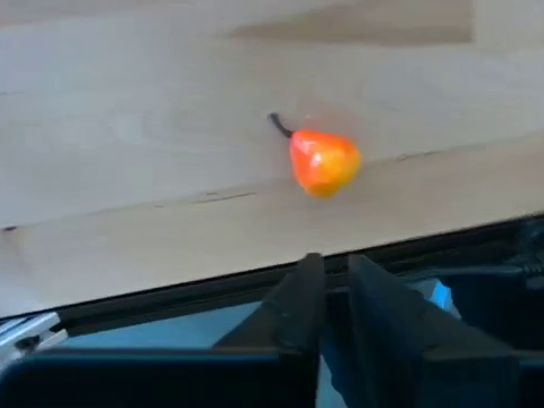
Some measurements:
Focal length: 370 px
end effector advance needed to reach the small orange-red pear-shaped fruit at pixel x=323, y=152 ... 9 cm
the small orange-red pear-shaped fruit at pixel x=323, y=152 offset above or below gripper aim (wrist camera) ... Up: 2 cm
